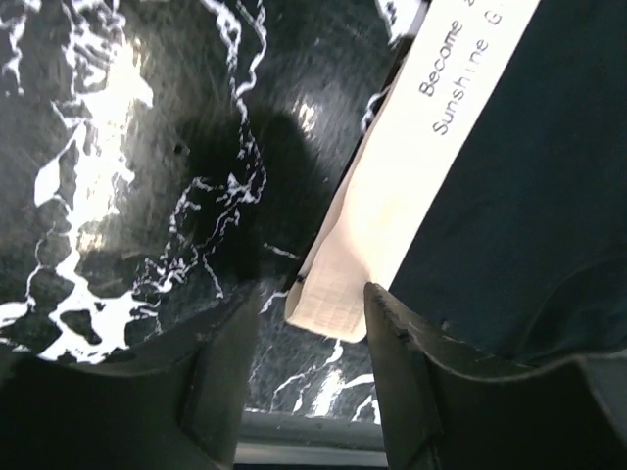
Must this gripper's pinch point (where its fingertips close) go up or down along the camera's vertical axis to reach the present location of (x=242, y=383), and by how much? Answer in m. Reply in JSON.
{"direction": "down", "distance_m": 0.025}

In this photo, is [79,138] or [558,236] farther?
[558,236]

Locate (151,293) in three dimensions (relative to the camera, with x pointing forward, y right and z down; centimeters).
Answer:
(14.2, -6.1, 2.0)

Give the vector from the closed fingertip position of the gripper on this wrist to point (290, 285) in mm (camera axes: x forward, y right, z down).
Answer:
(6, -8, 0)

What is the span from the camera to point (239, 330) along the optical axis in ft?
0.363

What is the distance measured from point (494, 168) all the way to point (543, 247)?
0.053 m

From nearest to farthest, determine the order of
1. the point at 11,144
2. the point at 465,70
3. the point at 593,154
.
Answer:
the point at 11,144 → the point at 465,70 → the point at 593,154

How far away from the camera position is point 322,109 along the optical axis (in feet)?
0.427

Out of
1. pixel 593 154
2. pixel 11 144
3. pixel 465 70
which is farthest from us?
pixel 593 154

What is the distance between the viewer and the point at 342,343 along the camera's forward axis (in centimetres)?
17.4

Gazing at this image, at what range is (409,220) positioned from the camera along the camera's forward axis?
0.149 meters

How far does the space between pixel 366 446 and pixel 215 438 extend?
0.518ft

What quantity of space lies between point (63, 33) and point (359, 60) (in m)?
0.088

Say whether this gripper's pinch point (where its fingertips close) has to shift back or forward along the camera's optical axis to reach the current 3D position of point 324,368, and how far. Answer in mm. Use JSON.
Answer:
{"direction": "forward", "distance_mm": 28}

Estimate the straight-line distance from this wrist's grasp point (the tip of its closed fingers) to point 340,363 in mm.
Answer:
51

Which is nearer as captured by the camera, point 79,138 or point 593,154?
point 79,138

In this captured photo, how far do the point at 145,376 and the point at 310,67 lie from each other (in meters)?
0.107

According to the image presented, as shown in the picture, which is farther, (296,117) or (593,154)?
(593,154)

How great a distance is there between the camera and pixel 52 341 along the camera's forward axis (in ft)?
0.461

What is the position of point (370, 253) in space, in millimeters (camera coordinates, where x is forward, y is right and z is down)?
(150, 22, 6)

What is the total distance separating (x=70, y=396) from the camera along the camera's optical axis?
0.039 m

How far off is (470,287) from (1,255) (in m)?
0.185

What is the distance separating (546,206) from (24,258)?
20.7 centimetres

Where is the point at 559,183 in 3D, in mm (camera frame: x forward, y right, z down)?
(166, 108, -24)

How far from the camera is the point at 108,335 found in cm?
14.5

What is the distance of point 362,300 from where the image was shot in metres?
0.156

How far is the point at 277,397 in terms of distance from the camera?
177 millimetres
